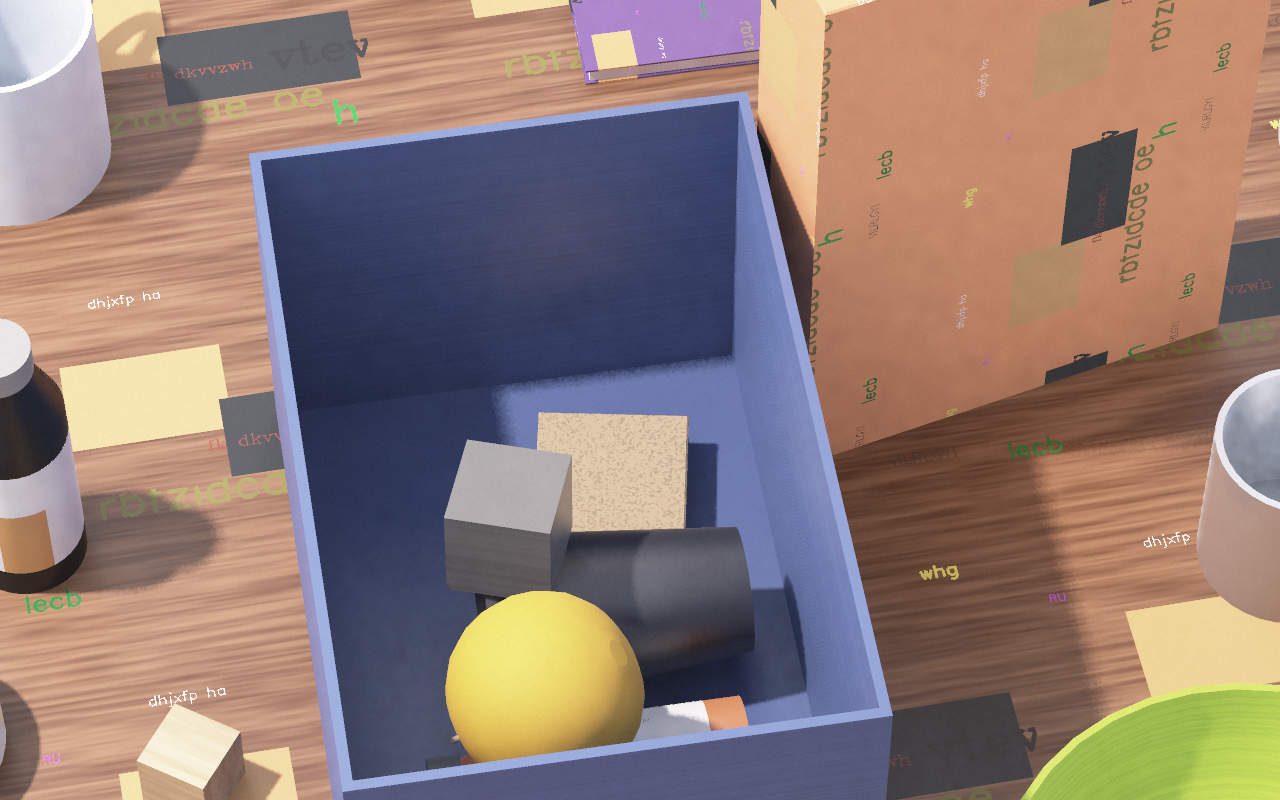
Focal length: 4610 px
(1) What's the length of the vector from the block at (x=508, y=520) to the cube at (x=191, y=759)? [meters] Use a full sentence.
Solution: The distance separating the block at (x=508, y=520) and the cube at (x=191, y=759) is roughly 0.16 m.
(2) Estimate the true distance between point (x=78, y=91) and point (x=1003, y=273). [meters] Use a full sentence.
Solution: Point (x=78, y=91) and point (x=1003, y=273) are 0.41 m apart.
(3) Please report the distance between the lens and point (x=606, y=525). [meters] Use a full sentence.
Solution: In this image, the depth of point (x=606, y=525) is roughly 1.89 m.
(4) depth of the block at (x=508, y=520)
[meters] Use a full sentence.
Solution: In this image, the depth of the block at (x=508, y=520) is roughly 1.78 m.
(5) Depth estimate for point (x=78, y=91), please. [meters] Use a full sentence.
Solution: Along the camera's viewing axis, point (x=78, y=91) is 1.98 m out.
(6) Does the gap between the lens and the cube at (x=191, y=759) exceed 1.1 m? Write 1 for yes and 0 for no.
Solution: 1
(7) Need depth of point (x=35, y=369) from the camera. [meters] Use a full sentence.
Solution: Measured from the camera, point (x=35, y=369) is 1.83 m away.
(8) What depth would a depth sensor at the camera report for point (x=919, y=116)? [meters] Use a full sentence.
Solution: The estimated depth of point (x=919, y=116) from the camera is 1.78 m.
